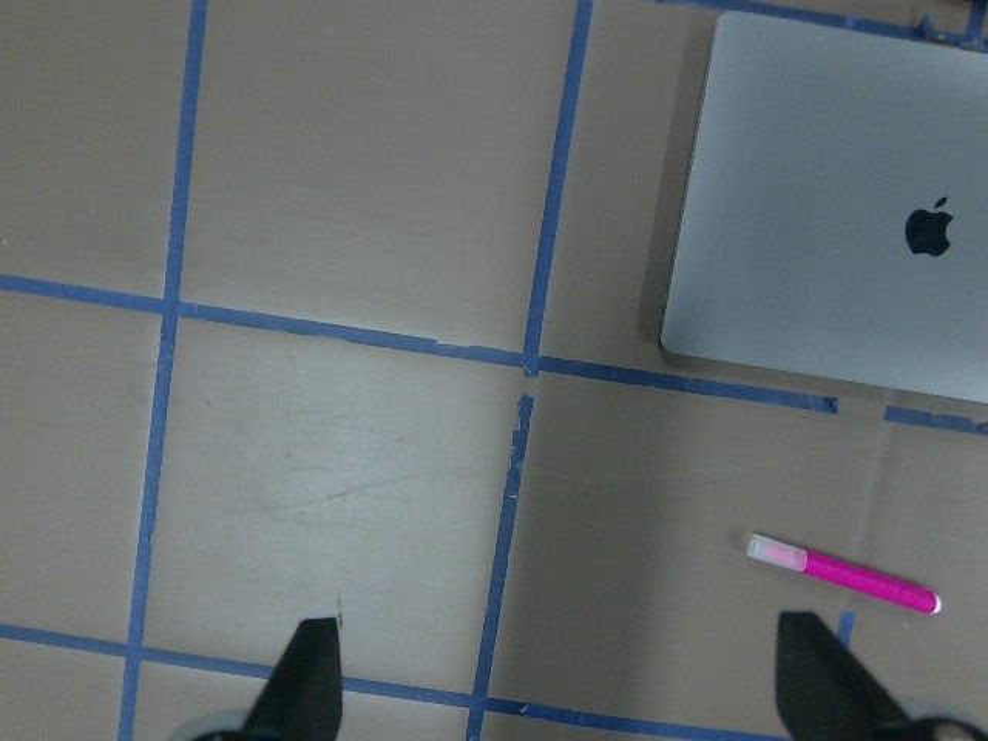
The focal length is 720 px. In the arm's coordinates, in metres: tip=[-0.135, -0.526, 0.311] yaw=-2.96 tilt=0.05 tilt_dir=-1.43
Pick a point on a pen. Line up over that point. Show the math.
Pen: at (814, 564)
Spot straight below the gripper: (519, 428)
Gap right in the image ~ 0.195 m
Gap up in the image ~ -0.095 m
Image right, in the arm's axes = (cos(yaw), sin(yaw)) = (cos(-2.96), sin(-2.96)) = (-0.984, -0.181)
Image up, in the arm's axes = (-sin(yaw), cos(yaw)) = (0.181, -0.984)
Move = gap right * image right + gap up * image up = 0.195 * (-0.984, -0.181) + (-0.095) * (0.181, -0.984) = (-0.209, 0.058) m
New position = tip + move = (-0.135, -0.526) + (-0.209, 0.058) = (-0.344, -0.468) m
Distance to move = sqrt((-0.209)**2 + 0.058**2) = 0.217 m
Lined up before moving (within 0.02 m)? 0.217 >= 0.02, so no
